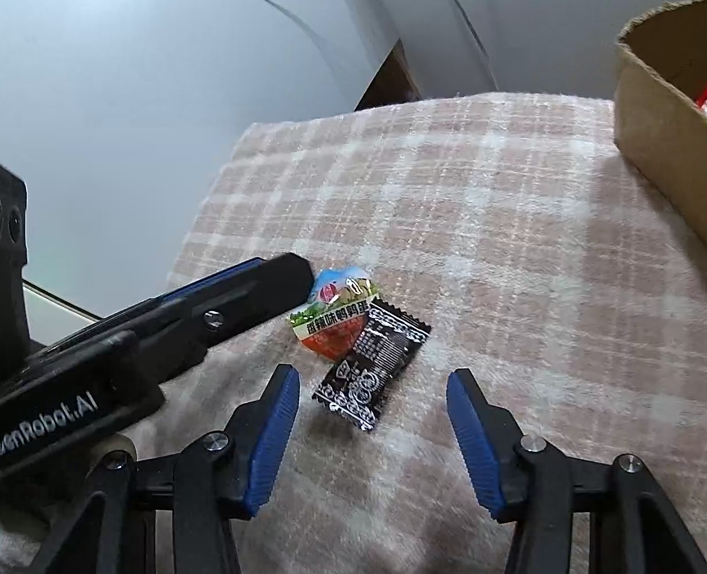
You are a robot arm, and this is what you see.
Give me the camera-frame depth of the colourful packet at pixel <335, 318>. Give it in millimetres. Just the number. 151
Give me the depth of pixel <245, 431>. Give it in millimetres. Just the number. 81
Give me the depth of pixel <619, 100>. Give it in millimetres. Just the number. 95
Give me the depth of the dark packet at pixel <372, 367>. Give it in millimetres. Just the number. 137
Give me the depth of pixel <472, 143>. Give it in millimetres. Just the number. 169
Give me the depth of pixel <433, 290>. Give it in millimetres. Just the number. 148
